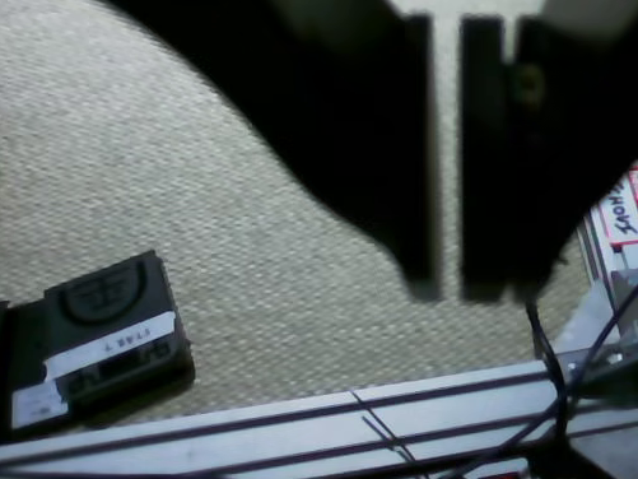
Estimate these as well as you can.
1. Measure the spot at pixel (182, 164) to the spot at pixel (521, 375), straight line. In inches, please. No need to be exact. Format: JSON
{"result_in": 16}
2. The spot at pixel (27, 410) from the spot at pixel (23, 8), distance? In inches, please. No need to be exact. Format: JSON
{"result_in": 19}
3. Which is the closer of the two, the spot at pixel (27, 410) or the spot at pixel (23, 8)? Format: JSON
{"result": "spot at pixel (27, 410)"}
